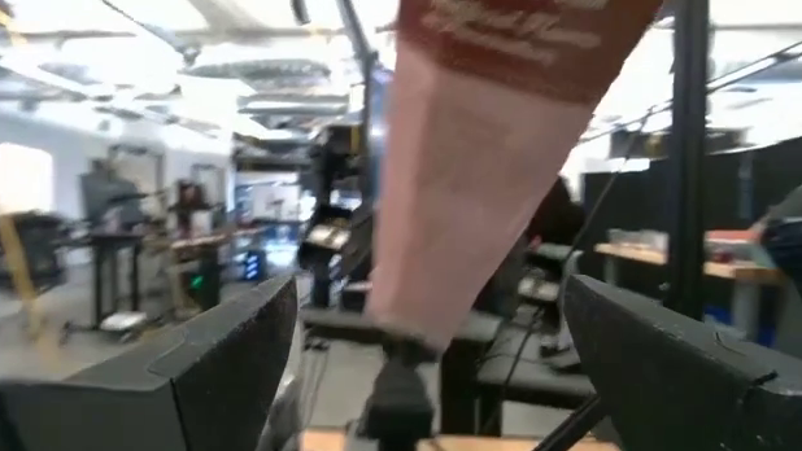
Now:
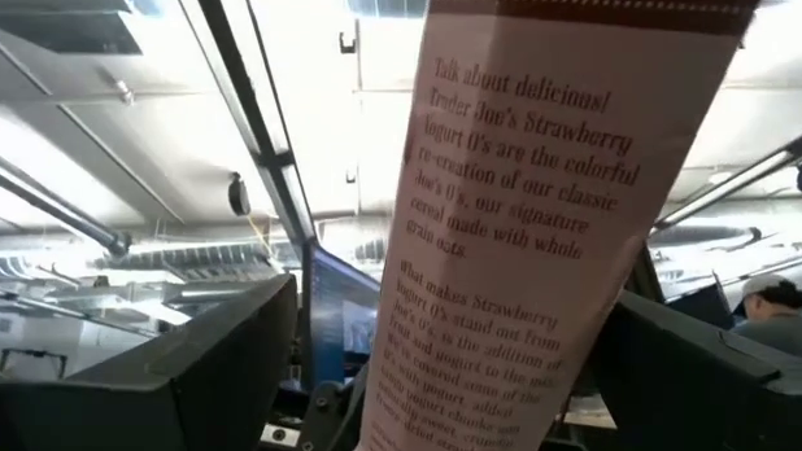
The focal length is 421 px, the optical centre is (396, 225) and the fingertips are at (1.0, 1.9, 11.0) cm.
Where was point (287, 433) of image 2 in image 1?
[338, 239]
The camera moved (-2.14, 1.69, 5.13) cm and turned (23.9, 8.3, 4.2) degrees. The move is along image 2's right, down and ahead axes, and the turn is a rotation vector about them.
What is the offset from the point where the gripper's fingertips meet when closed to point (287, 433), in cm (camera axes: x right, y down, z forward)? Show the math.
In image 1: (338, 239)
Lens distortion: small, but the shift is too small to rely on once the turn is undone
Depth ~ 23.4 cm
Right of the camera = (x - centre x) * depth / focal length = (287 - 396) * 23.4 / 421 = -6.1 cm
Down from the camera = (y - centre y) * depth / focal length = (433 - 225) * 23.4 / 421 = 11.6 cm
Offset = (right, down, depth) - fingertips = (-6.1, 11.6, 23.4) - (1.0, 1.9, 11.0) = (-7.1, 9.7, 12.4) cm
If I closed now, would that point be between the fingertips? no
